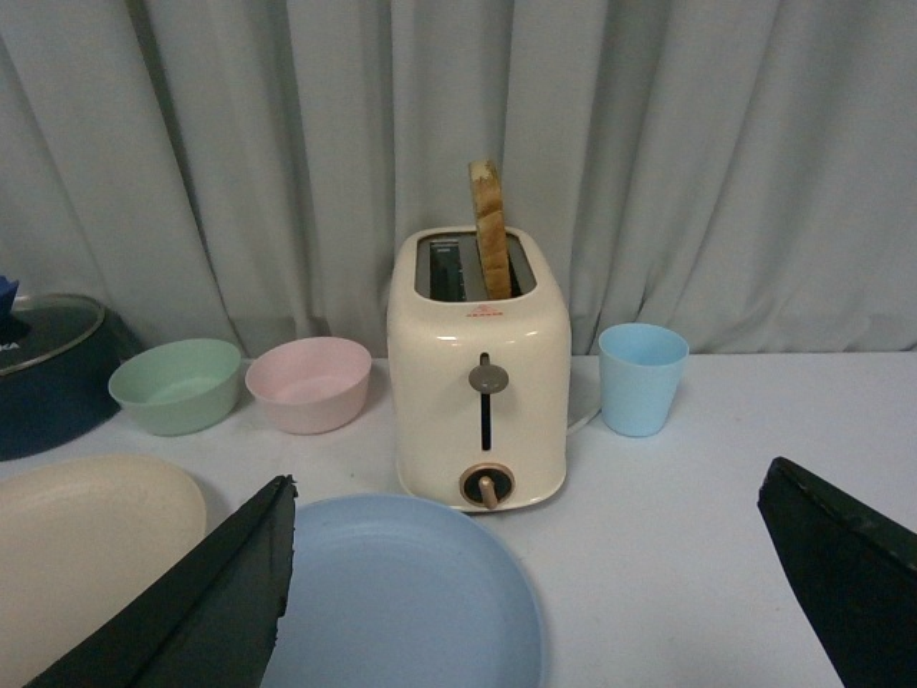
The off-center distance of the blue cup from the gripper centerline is 14.7 centimetres right.
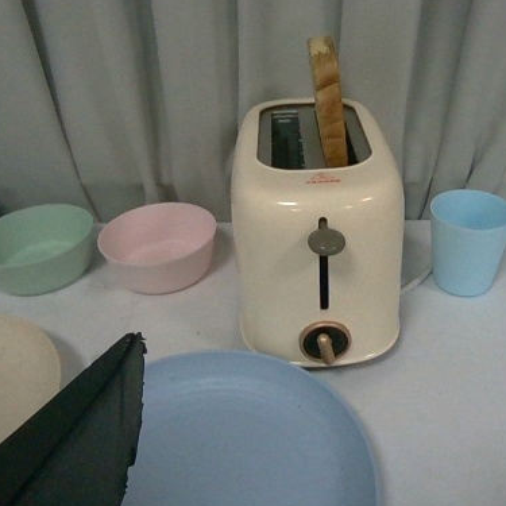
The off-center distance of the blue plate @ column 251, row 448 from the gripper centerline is 4.1 centimetres left.
